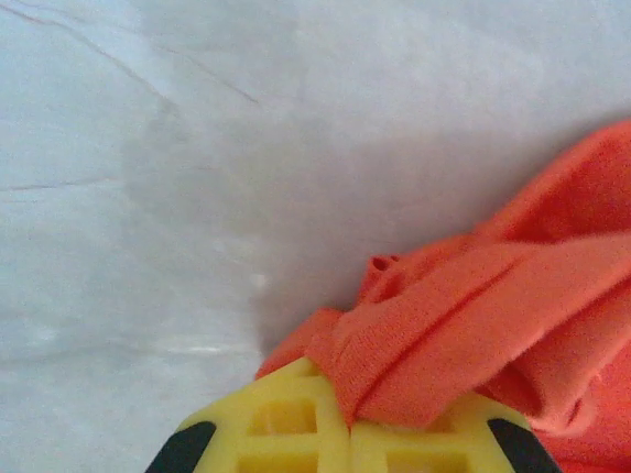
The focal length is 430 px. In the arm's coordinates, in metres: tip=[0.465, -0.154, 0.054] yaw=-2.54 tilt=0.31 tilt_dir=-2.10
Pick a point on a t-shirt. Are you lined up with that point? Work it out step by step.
T-shirt: pixel (573, 275)
Going straight down, the gripper lands at: (318, 303)
Gap right in the image ≈ 0.040 m
Gap up in the image ≈ 0.025 m
Image right, in the arm's axes = (cos(yaw), sin(yaw)) = (cos(-2.54), sin(-2.54)) = (-0.824, -0.566)
Image up, in the arm's axes = (-sin(yaw), cos(yaw)) = (0.566, -0.824)
Move = gap right * image right + gap up * image up = 0.040 * (-0.824, -0.566) + 0.025 * (0.566, -0.824) = (-0.019, -0.043) m
Goal = tip + move = (0.465, -0.154) + (-0.019, -0.043) = (0.446, -0.197) m
Distance to move = sqrt((-0.019)^2 + (-0.043)^2) = 0.047 m
Lined up (within 0.02 m)? 0.047 >= 0.02, so no
